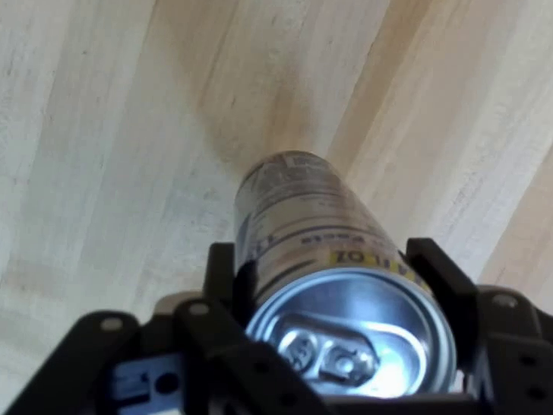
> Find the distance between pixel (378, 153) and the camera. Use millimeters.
Close to 280 millimeters.
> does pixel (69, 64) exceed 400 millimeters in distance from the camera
nope
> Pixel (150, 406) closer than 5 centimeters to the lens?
nope
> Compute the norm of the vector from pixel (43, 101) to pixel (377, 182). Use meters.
About 0.169 meters, straight-line.
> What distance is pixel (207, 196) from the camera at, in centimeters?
Depth: 27.9 centimeters.
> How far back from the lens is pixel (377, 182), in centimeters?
28.4 centimeters, roughly.
